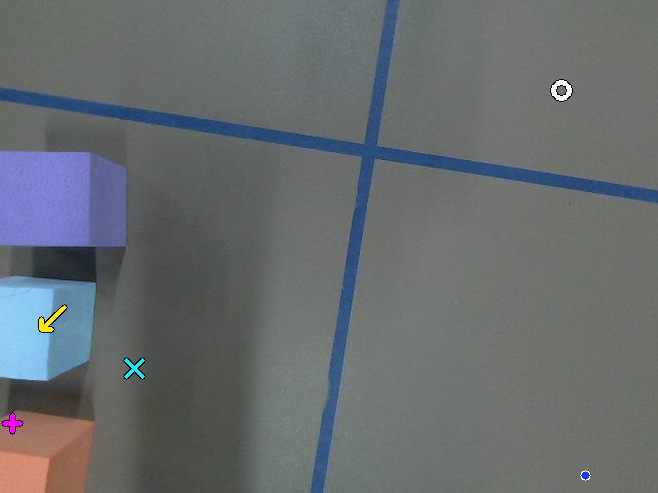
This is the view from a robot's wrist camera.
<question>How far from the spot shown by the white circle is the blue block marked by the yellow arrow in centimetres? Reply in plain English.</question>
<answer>They're about 42.1 cm apart.</answer>
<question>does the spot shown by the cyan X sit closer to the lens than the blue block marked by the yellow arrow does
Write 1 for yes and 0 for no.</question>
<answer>0</answer>
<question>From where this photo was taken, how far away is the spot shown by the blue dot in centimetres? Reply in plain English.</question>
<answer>38.6 cm.</answer>
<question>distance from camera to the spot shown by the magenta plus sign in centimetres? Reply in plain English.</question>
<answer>The depth is 34.4 cm.</answer>
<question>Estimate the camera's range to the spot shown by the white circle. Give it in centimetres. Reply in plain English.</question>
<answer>Looks like 38.3 cm.</answer>
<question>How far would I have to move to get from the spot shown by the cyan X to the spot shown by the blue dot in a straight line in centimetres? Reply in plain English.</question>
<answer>Around 37.4 cm.</answer>
